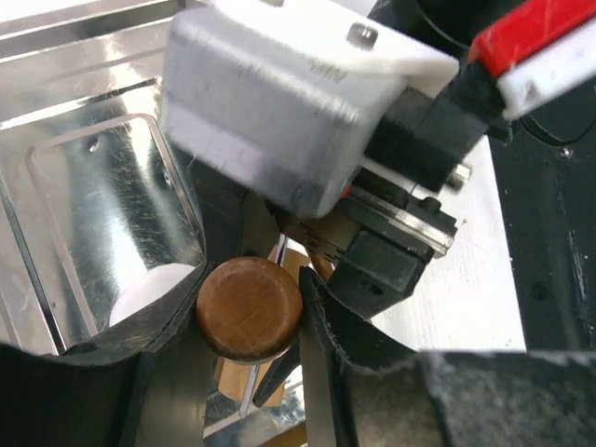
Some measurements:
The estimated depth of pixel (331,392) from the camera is 0.066 m.
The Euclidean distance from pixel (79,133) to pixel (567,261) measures 0.402 m.
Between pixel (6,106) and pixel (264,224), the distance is 0.232 m.
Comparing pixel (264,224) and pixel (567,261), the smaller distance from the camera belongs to pixel (264,224).
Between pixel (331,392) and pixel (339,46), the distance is 0.062 m.
